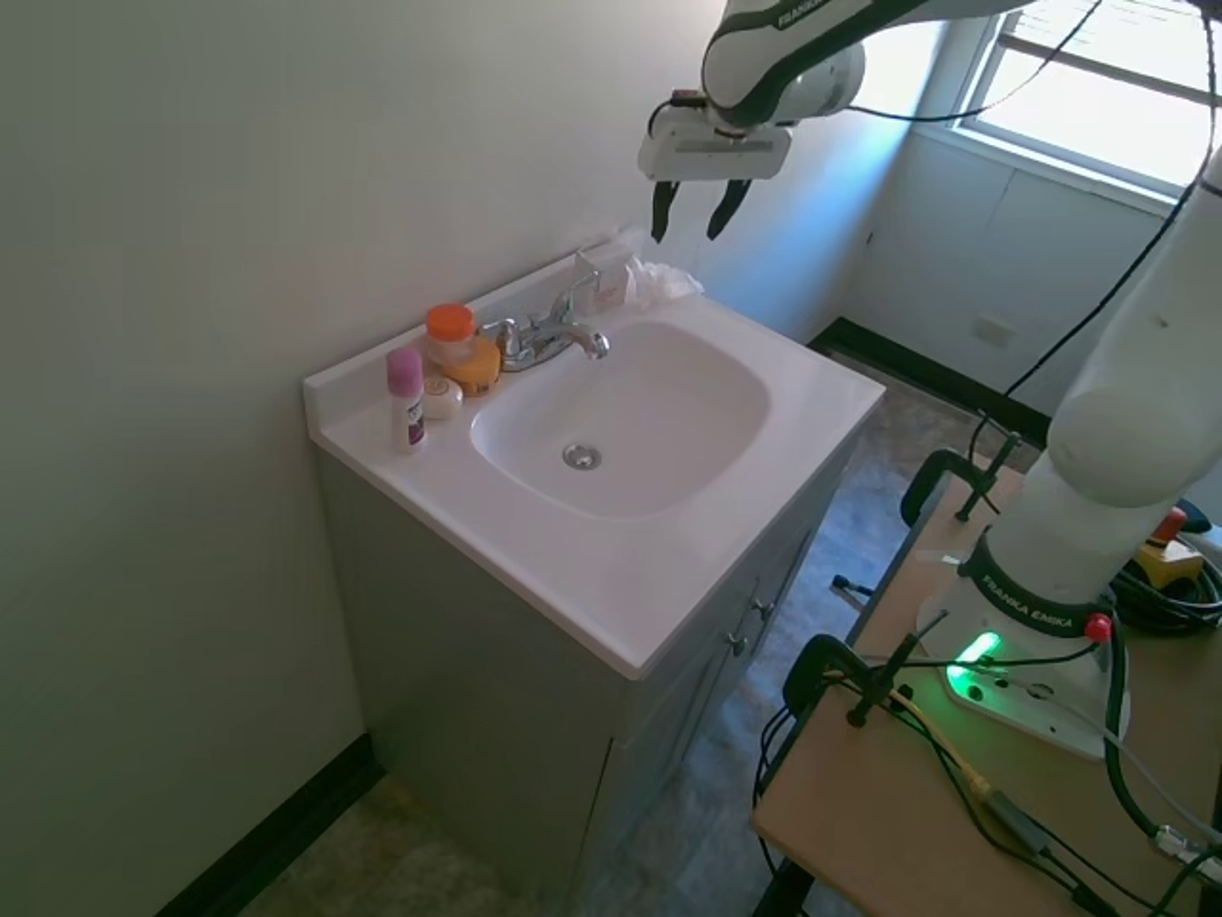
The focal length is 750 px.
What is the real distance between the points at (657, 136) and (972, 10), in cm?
35.4
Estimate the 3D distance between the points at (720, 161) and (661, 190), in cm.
8.0
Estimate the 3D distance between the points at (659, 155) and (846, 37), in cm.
28.4
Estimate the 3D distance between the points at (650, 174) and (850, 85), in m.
0.242
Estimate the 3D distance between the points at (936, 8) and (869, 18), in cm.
5.1
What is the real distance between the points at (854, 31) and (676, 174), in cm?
31.1
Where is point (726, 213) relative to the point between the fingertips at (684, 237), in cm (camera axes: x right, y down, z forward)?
5.5, -2.8, -1.9
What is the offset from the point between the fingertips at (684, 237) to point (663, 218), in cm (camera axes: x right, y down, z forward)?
-3.3, -0.8, -5.6
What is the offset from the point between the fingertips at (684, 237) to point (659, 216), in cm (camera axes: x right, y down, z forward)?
-3.8, -1.1, -5.6
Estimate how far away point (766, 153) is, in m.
0.948
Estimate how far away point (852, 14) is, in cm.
62.5
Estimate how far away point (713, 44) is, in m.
0.725
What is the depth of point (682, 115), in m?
0.870
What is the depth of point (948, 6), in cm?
60.2
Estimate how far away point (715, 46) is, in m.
0.723
